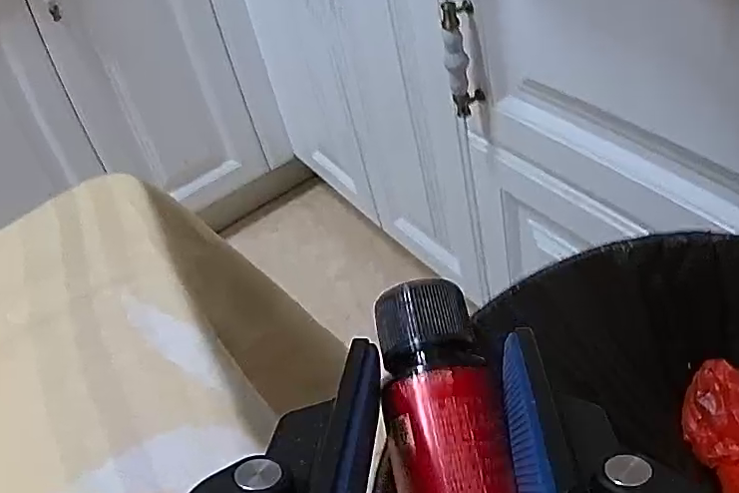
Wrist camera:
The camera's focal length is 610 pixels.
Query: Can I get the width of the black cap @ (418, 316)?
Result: Around 1.9 centimeters across.
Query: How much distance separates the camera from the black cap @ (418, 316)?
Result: Roughly 12.2 centimeters.
